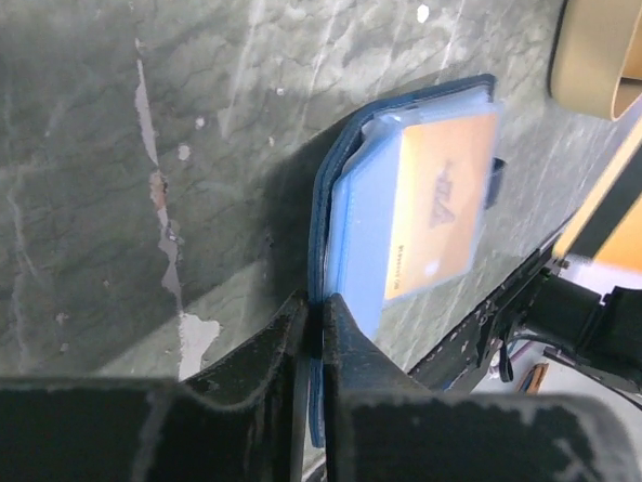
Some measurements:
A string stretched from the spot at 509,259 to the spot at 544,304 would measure 0.085 m.
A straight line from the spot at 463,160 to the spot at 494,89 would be 0.065 m long.
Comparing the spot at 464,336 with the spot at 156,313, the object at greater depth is the spot at 464,336.
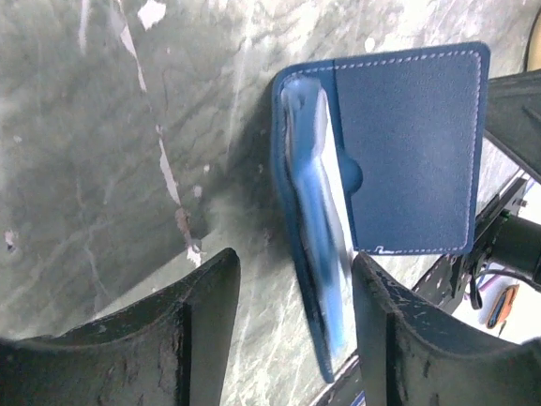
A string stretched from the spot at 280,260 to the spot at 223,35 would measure 0.108 m.
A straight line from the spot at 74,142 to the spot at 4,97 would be 0.019 m long.
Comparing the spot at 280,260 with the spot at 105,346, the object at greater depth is the spot at 280,260.
